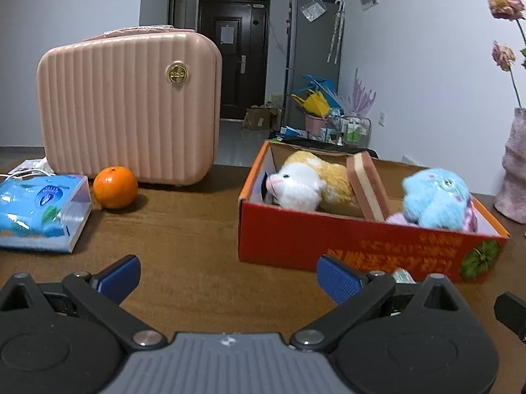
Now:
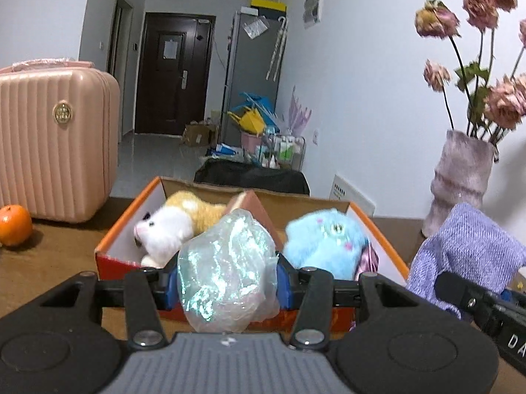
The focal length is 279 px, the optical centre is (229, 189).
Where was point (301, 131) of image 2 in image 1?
[366, 113]
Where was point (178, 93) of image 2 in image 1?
[237, 77]
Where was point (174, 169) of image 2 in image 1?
[236, 152]
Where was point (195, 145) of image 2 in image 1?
[257, 128]
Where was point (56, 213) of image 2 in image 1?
[162, 176]
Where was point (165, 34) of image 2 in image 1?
[221, 20]
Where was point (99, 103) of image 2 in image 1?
[212, 66]
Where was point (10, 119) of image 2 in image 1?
[113, 81]
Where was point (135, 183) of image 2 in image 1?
hidden
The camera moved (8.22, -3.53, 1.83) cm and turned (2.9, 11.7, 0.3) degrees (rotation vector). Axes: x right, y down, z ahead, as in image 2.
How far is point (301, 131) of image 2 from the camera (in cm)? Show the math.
Match in image 1: (366, 113)
Lens distortion: too large to triangulate
Depth by eye ≈ 206.4 cm
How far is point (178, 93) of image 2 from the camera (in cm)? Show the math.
Match in image 1: (237, 77)
Lens distortion: too large to triangulate
Depth by eye ≈ 441.0 cm
